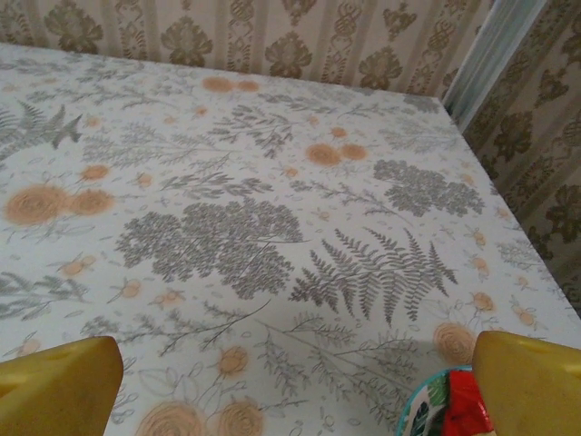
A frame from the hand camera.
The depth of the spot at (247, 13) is 0.464 meters.
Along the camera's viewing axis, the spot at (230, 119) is 0.425 meters out.
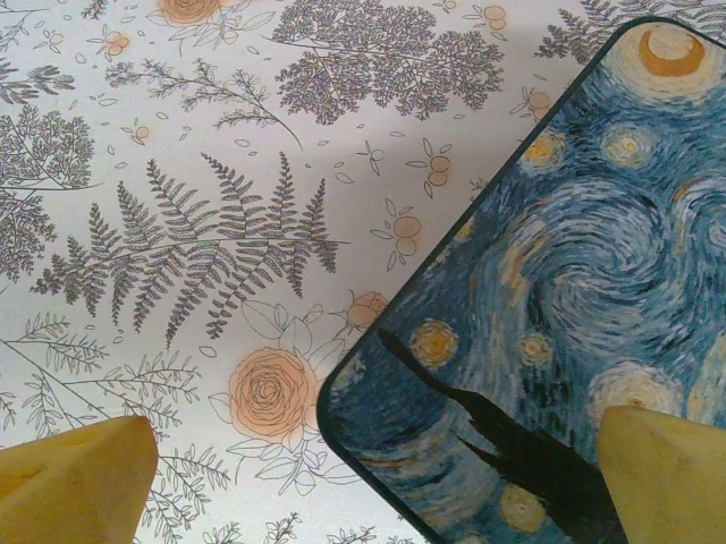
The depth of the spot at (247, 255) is 0.218 meters.
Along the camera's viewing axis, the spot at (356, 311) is 0.206 meters out.
